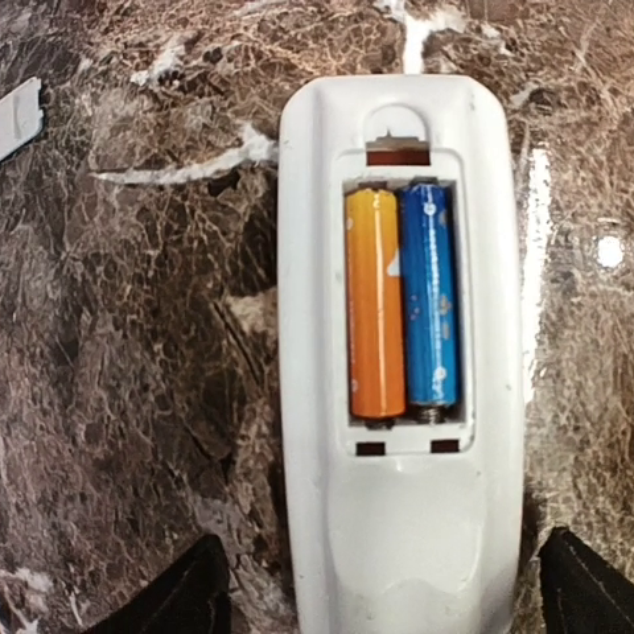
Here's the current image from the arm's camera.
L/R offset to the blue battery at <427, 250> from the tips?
0.3in right
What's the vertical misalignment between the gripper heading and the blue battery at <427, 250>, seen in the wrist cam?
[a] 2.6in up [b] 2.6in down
[a]
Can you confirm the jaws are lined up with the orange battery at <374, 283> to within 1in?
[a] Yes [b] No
[b]
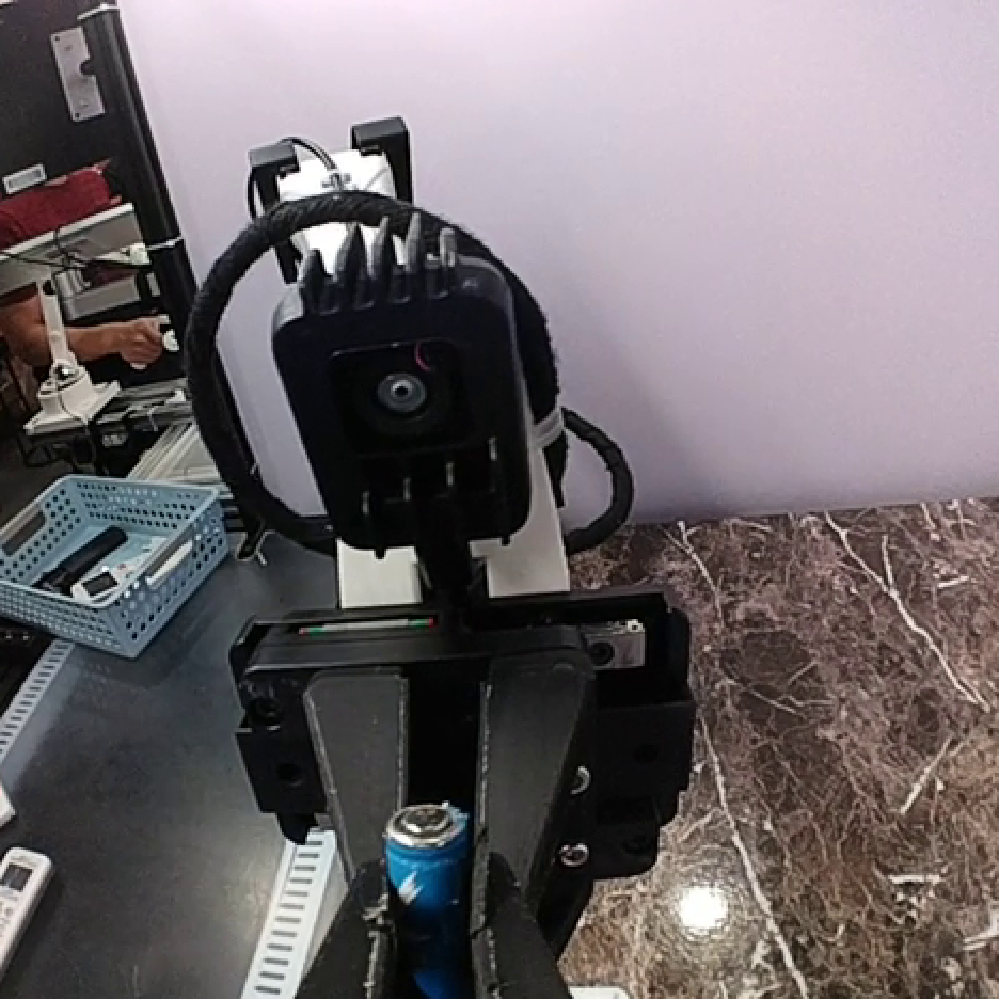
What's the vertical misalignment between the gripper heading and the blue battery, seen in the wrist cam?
0.6in up
